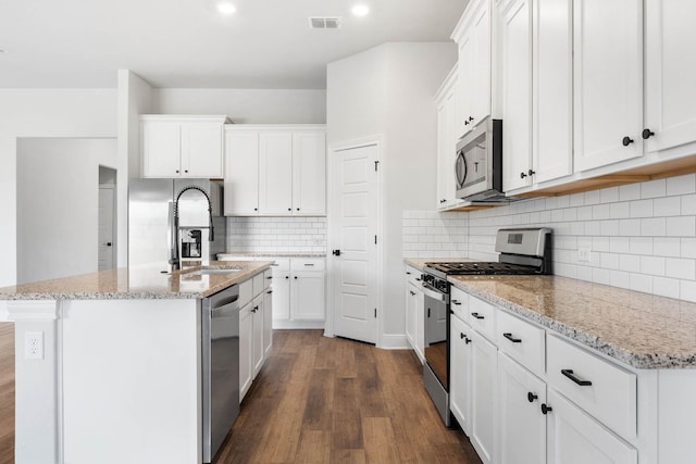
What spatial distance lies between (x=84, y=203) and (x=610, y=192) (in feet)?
23.9

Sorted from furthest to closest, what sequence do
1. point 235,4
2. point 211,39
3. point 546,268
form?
point 211,39
point 235,4
point 546,268

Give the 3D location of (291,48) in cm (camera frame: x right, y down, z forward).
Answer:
(-59, -192, 425)

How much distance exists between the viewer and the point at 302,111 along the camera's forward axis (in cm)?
544

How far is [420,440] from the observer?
7.50ft

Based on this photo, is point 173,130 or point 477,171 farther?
point 173,130

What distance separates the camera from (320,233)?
5391 mm

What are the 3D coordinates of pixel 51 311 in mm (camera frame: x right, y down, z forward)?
(-1324, 355, 1813)

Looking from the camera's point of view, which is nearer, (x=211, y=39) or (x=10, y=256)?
(x=211, y=39)

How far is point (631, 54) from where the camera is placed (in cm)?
131

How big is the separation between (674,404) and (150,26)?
179 inches

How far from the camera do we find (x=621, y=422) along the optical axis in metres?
0.91

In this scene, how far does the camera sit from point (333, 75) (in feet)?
15.0

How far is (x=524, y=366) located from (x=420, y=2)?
3.12 m

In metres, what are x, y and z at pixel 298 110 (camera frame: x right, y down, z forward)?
(-0.66, -1.63, 5.44)

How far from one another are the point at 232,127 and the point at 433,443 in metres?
4.22

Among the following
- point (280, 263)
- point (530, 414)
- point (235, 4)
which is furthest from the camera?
point (280, 263)

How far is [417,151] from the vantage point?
4.13 meters

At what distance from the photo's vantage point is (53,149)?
6133 mm

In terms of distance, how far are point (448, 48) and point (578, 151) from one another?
2962 mm

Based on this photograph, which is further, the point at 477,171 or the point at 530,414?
the point at 477,171

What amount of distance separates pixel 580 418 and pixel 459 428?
4.98 ft

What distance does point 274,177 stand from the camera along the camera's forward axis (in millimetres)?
5066
